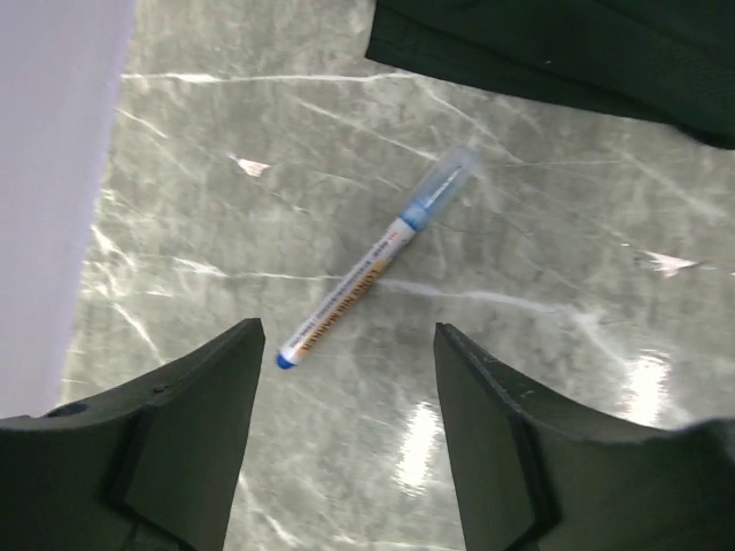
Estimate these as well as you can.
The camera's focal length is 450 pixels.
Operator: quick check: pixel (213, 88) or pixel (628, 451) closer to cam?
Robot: Pixel (628, 451)
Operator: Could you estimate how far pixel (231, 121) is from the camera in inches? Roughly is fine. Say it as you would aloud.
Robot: Nine inches
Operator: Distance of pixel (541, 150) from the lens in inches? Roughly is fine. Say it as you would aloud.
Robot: Eight inches
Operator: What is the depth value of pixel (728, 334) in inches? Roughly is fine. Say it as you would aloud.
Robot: Seven inches
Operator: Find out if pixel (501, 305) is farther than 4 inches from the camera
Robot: Yes
